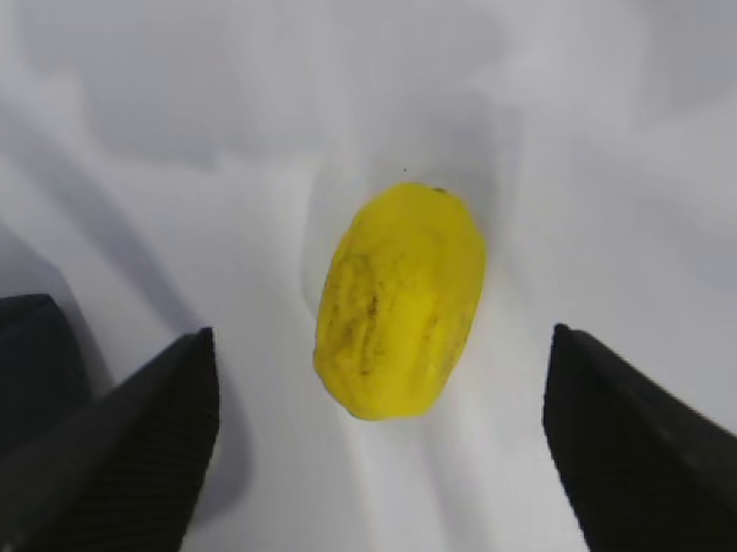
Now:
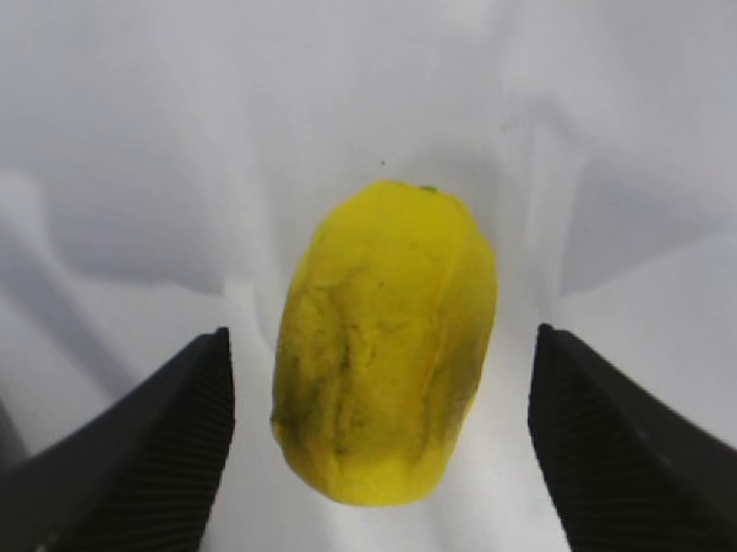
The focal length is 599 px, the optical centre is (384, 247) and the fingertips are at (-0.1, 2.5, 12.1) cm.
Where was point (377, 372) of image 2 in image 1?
[394, 316]
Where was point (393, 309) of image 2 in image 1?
[409, 271]
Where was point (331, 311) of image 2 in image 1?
[364, 272]
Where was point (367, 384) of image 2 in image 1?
[387, 325]
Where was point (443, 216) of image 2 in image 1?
[448, 210]
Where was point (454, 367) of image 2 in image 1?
[450, 317]
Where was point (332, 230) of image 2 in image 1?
[367, 216]
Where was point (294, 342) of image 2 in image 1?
[335, 294]
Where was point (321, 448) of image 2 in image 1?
[351, 371]
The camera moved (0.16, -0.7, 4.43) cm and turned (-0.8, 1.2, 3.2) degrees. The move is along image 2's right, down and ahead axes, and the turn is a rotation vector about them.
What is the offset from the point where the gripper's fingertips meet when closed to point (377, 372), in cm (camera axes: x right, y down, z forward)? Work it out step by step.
In image 1: (394, 316)
Lens distortion: small
Without the rotation = (394, 316) rotated by (0.8, -1.2, -3.2) degrees = (385, 307)
Parallax in y = 307 - 372 = -65 px
Pixels from centre = 307 - 247 = 60 px
Depth = (focal length * move down - pixels from centre * move ahead) / parallax = (599 * (-0.7) - 60 * 4.43) / (-65) = (-419.3 - 265.8) / (-65) = -685.1 / (-65) = 10.5 cm
Right of the camera = (x - centre x) * depth / focal length = (377 - 384) * 10.5 / 599 = -0.1 cm
Down from the camera = (y - centre y) * depth / focal length = (372 - 247) * 10.5 / 599 = 2.2 cm
Offset = (right, down, depth) - fingertips = (-0.1, 2.2, 10.5) - (-0.1, 2.5, 12.1) = (0.0, -0.3, -1.6) cm
Between the fingers? yes
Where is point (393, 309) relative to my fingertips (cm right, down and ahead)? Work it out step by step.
In image 1: (409, 271)
Lens distortion: small
Without the rotation = (409, 271) rotated by (0.8, -1.2, -3.2) degrees = (398, 262)
Parallax in y = 262 - 309 = -47 px
Pixels from centre = 262 - 247 = 15 px
Depth = (focal length * move down - pixels from centre * move ahead) / parallax = (599 * (-0.7) - 15 * 4.43) / (-47) = (-419.3 - 66.45) / (-47) = -485.75 / (-47) = 10.3 cm
Right of the camera = (x - centre x) * depth / focal length = (393 - 384) * 10.3 / 599 = 0.2 cm
Down from the camera = (y - centre y) * depth / focal length = (309 - 247) * 10.3 / 599 = 1.1 cm
Offset = (right, down, depth) - fingertips = (0.2, 1.1, 10.3) - (-0.1, 2.5, 12.1) = (0.3, -1.4, -1.8) cm
Between the fingers? no
